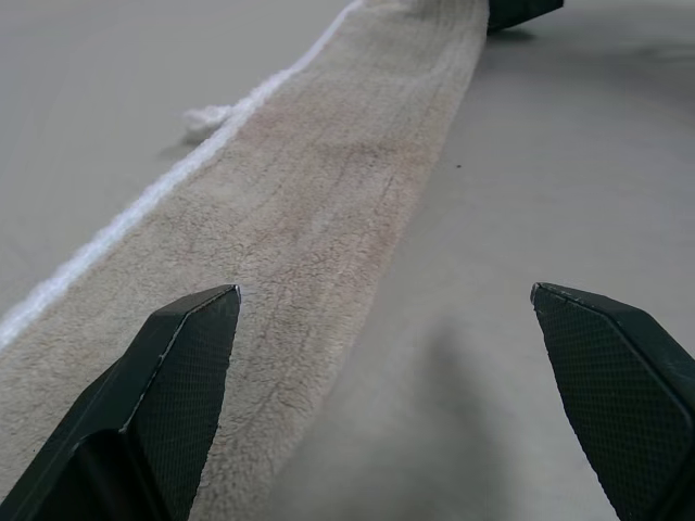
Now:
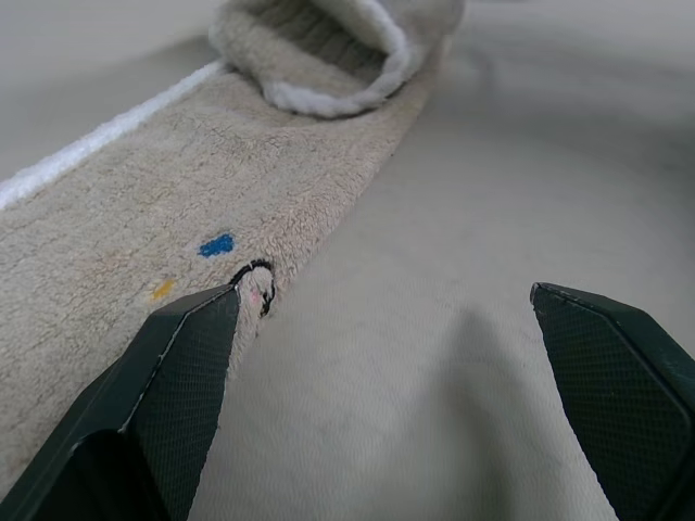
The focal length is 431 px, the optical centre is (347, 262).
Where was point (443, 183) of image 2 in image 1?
[514, 186]
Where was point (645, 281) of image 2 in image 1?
out of view
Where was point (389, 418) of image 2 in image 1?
[505, 398]
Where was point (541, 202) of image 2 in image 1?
[606, 196]
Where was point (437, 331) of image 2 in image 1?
[532, 322]
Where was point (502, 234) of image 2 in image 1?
[575, 230]
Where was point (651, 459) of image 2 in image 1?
on the gripper
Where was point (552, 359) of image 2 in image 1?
on the gripper
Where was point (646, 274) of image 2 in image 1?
out of view
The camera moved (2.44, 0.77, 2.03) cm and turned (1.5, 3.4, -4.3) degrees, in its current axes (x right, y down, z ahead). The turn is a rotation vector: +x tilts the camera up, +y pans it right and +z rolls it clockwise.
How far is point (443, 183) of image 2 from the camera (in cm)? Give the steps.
Match in image 1: (514, 186)
Lens distortion: small
Corrected for the turn = (514, 186) rotated by (-1.5, -3.4, 4.3) degrees = (489, 211)
Shift in x = 489 - 443 = 46 px
Pixels from centre = 489 - 347 = 142 px
Depth = (focal length × move right - pixels from centre × move ahead) / shift = (431 × 2.44 - 142 × 2.03) / 46 = (1051.64 - 288.26) / 46 = 763.38 / 46 = 16.6 cm
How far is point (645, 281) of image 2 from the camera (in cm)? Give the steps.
Match in image 1: out of view, so can't triangulate
Estimated depth ≈ 13.2 cm
